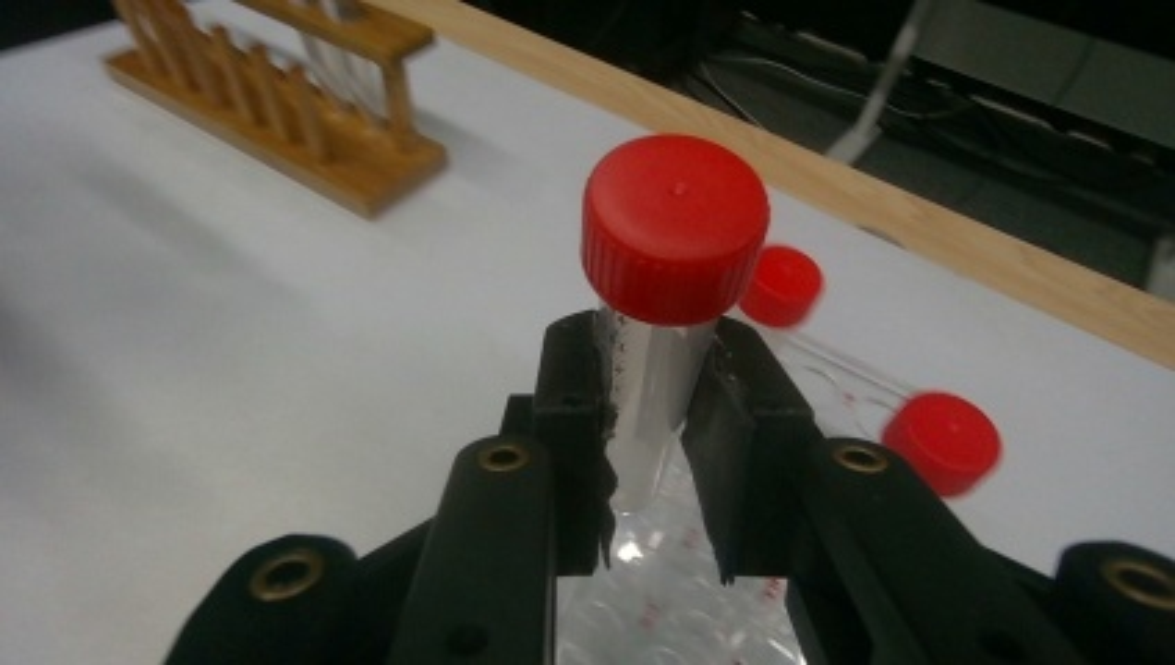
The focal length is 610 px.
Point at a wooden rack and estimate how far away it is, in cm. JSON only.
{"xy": [356, 153], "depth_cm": 35.2}
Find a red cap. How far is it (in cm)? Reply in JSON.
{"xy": [674, 198], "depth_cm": 6.2}
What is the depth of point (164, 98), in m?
0.377
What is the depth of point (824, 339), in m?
0.312
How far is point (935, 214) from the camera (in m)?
0.425
